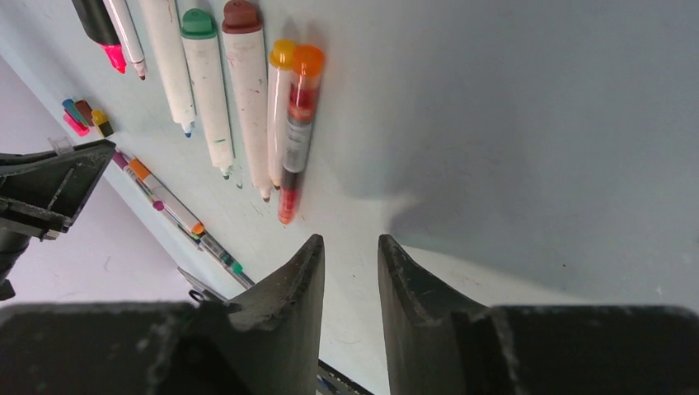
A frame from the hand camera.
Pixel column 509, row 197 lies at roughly 9.8 centimetres from the camera.
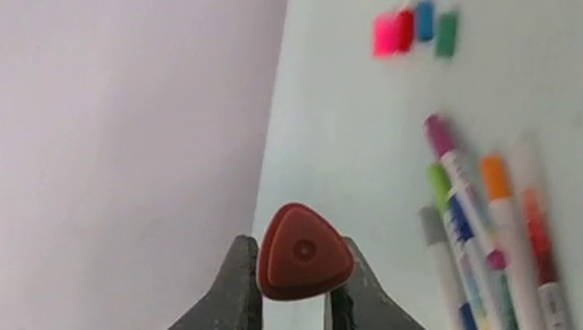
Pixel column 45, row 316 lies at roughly 90.6 centimetres from the camera.
